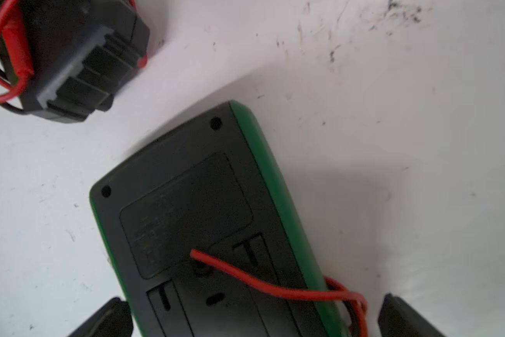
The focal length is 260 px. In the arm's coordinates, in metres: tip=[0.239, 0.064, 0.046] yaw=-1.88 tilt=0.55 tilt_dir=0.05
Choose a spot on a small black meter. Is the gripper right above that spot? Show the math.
Small black meter: pixel (72, 43)
Going straight down, the gripper lands at: (258, 299)
Error right in the image ~ -0.078 m
Error up in the image ~ 0.098 m
Image right, in the arm's axes = (cos(yaw), sin(yaw)) = (cos(-1.88), sin(-1.88)) = (-0.304, -0.953)
Image up, in the arm's axes = (-sin(yaw), cos(yaw)) = (0.953, -0.304)
Move = error right * image right + error up * image up = -0.078 * (-0.304, -0.953) + 0.098 * (0.953, -0.304) = (0.117, 0.045) m
New position = tip + move = (0.239, 0.064) + (0.117, 0.045) = (0.356, 0.109) m
Length of the move = sqrt(0.117**2 + 0.045**2) = 0.125 m
Lined up (within 0.02 m)? 0.125 >= 0.02, so no
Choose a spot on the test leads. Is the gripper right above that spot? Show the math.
Test leads: pixel (323, 296)
Going straight down, the gripper lands at: (258, 299)
Error right in the image ~ 0.025 m
Error up in the image ~ 0.003 m
Image right, in the arm's axes = (cos(yaw), sin(yaw)) = (cos(-1.88), sin(-1.88)) = (-0.304, -0.953)
Image up, in the arm's axes = (-sin(yaw), cos(yaw)) = (0.953, -0.304)
Move = error right * image right + error up * image up = 0.025 * (-0.304, -0.953) + 0.003 * (0.953, -0.304) = (-0.005, -0.025) m
New position = tip + move = (0.239, 0.064) + (-0.005, -0.025) = (0.234, 0.039) m
Length of the move = sqrt((-0.005)**2 + (-0.025)**2) = 0.025 m
Lined up (within 0.02 m)? 0.025 >= 0.02, so no
